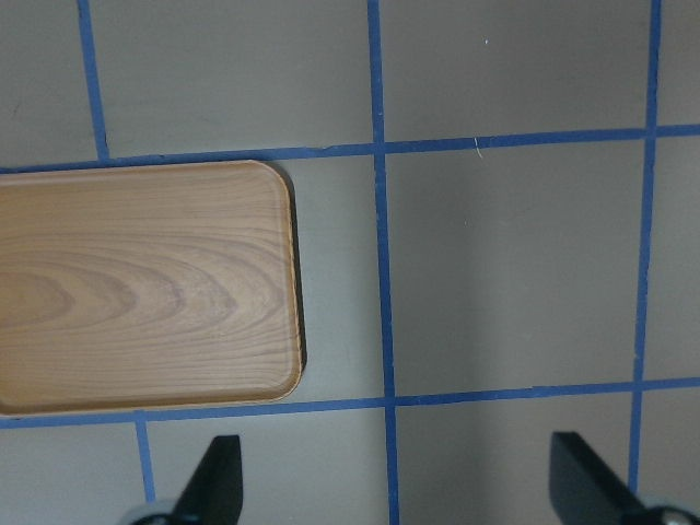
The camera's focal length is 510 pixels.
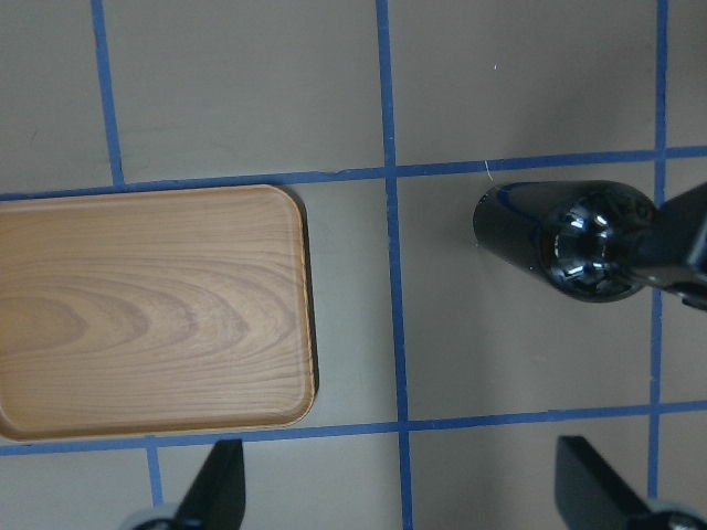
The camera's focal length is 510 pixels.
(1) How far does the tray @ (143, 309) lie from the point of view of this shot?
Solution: 46.9 centimeters
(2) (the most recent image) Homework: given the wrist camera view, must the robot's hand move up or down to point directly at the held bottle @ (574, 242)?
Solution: up
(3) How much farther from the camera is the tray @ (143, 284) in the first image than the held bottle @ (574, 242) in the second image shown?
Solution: 17.9 centimeters
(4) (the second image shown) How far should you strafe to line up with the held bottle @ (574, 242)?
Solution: right 10.8 centimeters
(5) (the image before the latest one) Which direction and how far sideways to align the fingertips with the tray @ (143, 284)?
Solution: left 20.4 centimeters
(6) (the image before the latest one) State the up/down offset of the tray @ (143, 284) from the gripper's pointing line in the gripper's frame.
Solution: up 0.6 centimeters
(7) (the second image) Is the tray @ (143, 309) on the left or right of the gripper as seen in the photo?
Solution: left
